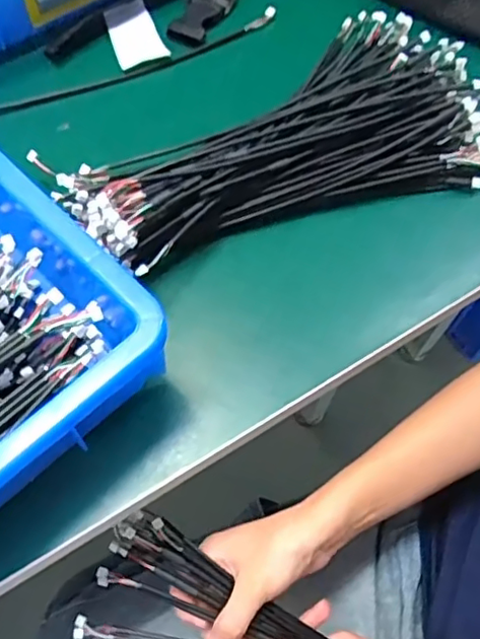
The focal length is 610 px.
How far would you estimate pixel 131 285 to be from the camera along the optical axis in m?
0.304

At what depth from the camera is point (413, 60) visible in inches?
18.04

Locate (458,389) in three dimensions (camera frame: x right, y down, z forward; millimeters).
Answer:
(146, 51, 423)

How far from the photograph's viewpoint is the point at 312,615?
40.4 cm

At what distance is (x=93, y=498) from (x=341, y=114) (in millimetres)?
291

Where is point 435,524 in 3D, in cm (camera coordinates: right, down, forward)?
(15.1, 16.3, 47.1)

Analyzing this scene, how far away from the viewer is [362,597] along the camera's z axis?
1.549 feet

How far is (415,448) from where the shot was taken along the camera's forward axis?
41.3 cm

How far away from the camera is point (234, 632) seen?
37.2cm

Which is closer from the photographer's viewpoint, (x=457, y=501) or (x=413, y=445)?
(x=413, y=445)

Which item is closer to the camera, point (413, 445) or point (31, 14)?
point (413, 445)

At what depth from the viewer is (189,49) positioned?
485 millimetres

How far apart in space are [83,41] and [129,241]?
0.757ft

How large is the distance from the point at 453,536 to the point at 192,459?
9.10 inches

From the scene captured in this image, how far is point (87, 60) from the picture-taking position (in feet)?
1.633

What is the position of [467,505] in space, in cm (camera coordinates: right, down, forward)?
(16.9, 14.3, 46.0)

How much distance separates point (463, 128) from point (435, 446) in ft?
0.699

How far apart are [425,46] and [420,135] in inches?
2.96

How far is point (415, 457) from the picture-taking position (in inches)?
16.22

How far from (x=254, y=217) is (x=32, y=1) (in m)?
0.240
